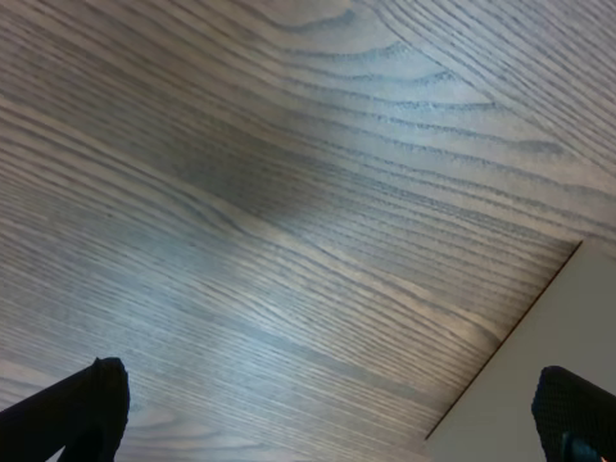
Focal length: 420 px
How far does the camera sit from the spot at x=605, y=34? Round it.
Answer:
Maybe 22 centimetres.
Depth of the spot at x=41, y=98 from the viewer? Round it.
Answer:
Roughly 22 centimetres from the viewpoint.
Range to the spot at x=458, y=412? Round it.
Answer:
30 centimetres or so.
